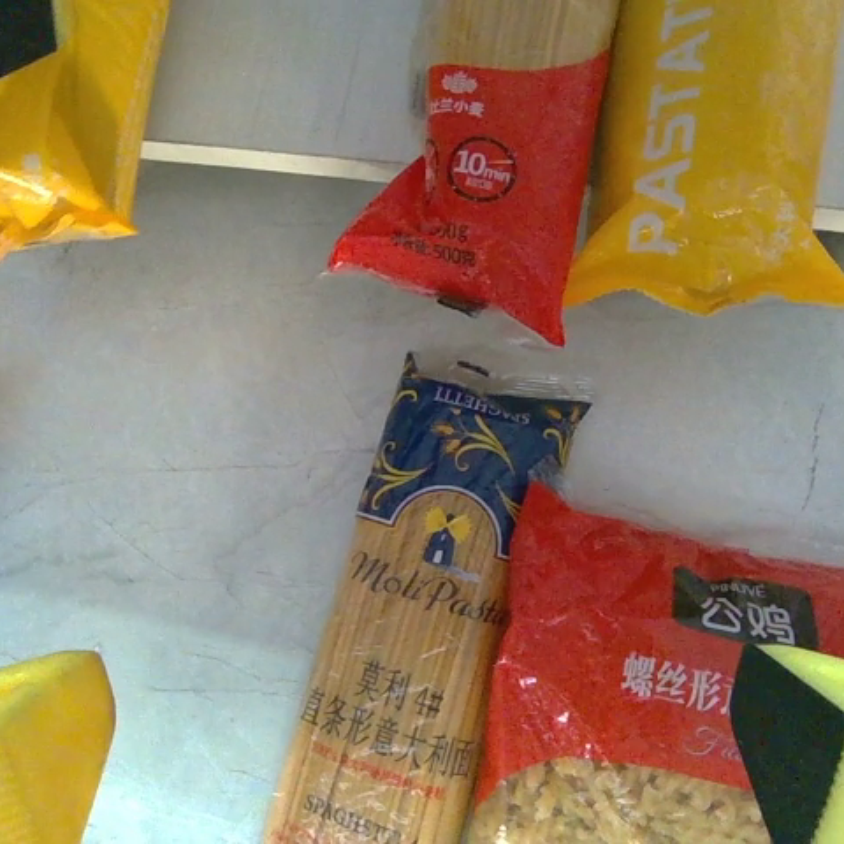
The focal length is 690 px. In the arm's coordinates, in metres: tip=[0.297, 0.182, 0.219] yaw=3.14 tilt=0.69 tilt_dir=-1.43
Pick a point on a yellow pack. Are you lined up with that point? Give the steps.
Yellow pack: at (37, 157)
Where the gripper would land if lowered straight down: (477, 618)
Gap right in the picture ≈ -0.133 m
Gap up in the picture ≈ 0.150 m
Picture right, in the arm's axes = (cos(yaw), sin(yaw)) = (cos(3.14), sin(3.14)) = (-1.000, 0.002)
Picture up, in the arm's axes = (-sin(yaw), cos(yaw)) = (-0.002, -1.000)
Move = gap right × picture right + gap up × picture up = -0.133 × (-1.000, 0.002) + 0.150 × (-0.002, -1.000) = (0.133, -0.150) m
New position = tip + move = (0.297, 0.182) + (0.133, -0.150) = (0.430, 0.032) m
Distance to move = √(0.133² + (-0.150)²) = 0.200 m
Lined up (within 0.02 m)? 0.200 ≥ 0.02, so no
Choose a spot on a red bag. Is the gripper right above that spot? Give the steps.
Red bag: at (612, 746)
Where the gripper would land if lowered straight down: (477, 618)
Gap right in the picture ≈ 0.045 m
Gap up in the picture ≈ -0.042 m
Picture right, in the arm's axes = (cos(yaw), sin(yaw)) = (cos(3.14), sin(3.14)) = (-1.000, 0.002)
Picture up, in the arm's axes = (-sin(yaw), cos(yaw)) = (-0.002, -1.000)
Move = gap right × picture right + gap up × picture up = 0.045 × (-1.000, 0.002) + (-0.042) × (-0.002, -1.000) = (-0.045, 0.042) m
New position = tip + move = (0.297, 0.182) + (-0.045, 0.042) = (0.252, 0.224) m
Distance to move = √((-0.045)² + 0.042²) = 0.062 m
Lined up (within 0.02 m)? 0.062 ≥ 0.02, so no
